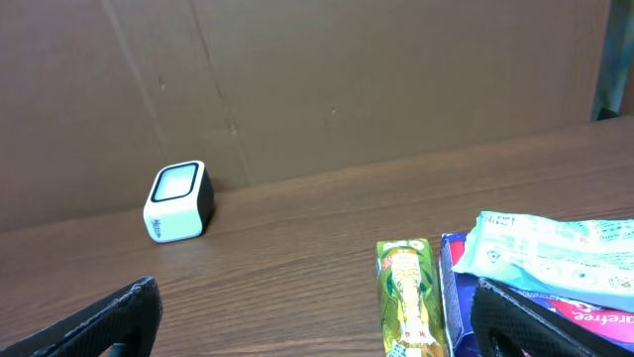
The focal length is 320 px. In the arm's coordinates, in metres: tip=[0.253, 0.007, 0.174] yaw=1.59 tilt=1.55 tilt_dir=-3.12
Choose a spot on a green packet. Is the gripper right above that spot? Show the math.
Green packet: at (408, 287)
Going straight down, the gripper lands: below the picture
Gap right in the picture ≈ 0.052 m
Gap up in the picture ≈ 0.136 m
Picture right, in the arm's axes = (cos(yaw), sin(yaw)) = (cos(1.59), sin(1.59)) = (-0.019, 1.000)
Picture up, in the arm's axes = (-sin(yaw), cos(yaw)) = (-1.000, -0.019)
Move = gap right × picture right + gap up × picture up = 0.052 × (-0.019, 1.000) + 0.136 × (-1.000, -0.019) = (-0.137, 0.049) m
Target = tip + move = (0.253, 0.007) + (-0.137, 0.049) = (0.116, 0.056) m
Distance to move = √((-0.137)² + 0.049²) = 0.145 m
Lined up (within 0.02 m)? 0.145 ≥ 0.02, so no
